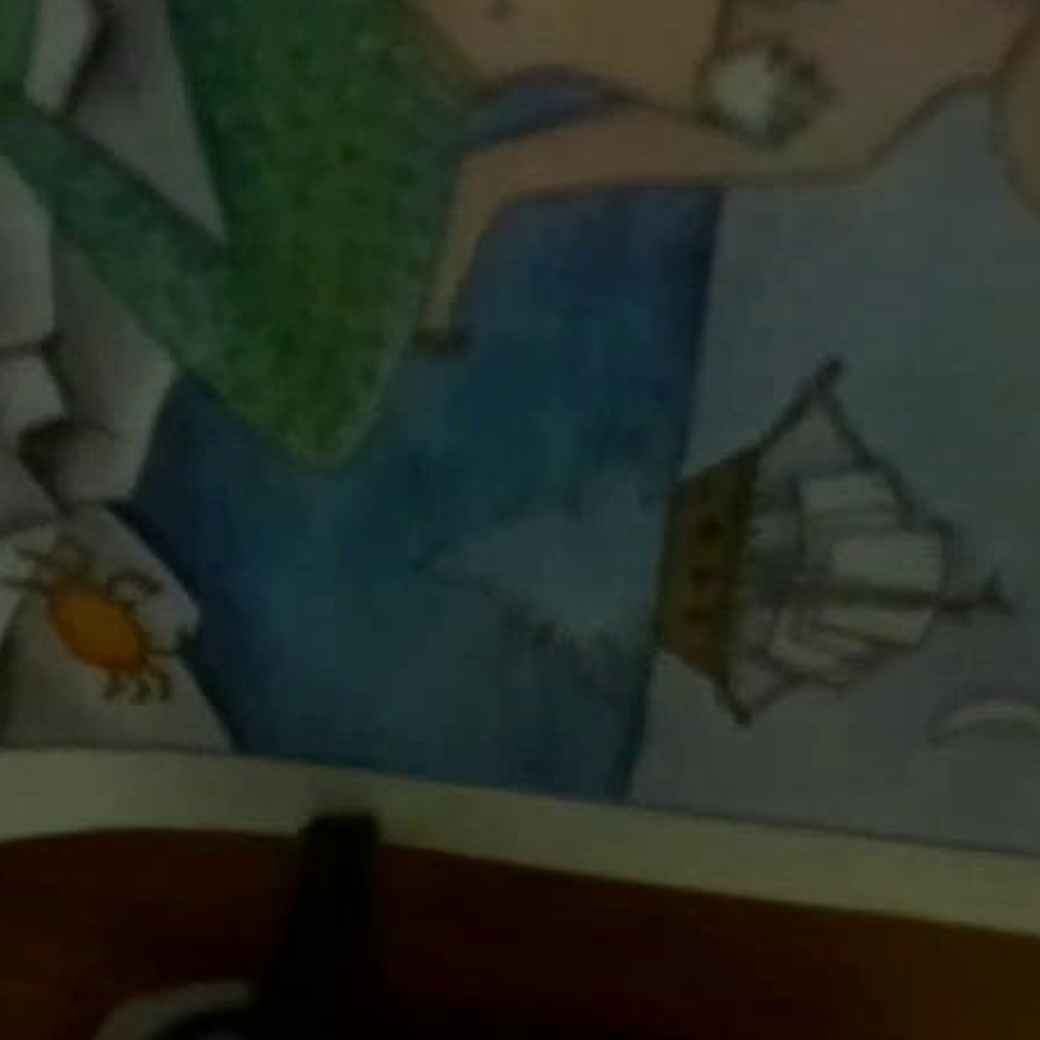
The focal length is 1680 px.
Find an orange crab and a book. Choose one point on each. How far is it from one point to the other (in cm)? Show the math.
Orange crab: at (95, 601), depth: about 15.0 cm
Book: at (949, 372), depth: about 12.8 cm
Gap in the image plane: about 7.3 cm
Depth gap = 15.0 - 12.8 = 2.2 cm
Straight-line distance = sqrt(gap in the image plane^2 + depth gap^2) = sqrt(7.3^2 + 2.2^2) = 7.6 cm
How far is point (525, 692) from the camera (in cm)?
15.3
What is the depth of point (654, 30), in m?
0.113
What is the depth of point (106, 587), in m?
0.149
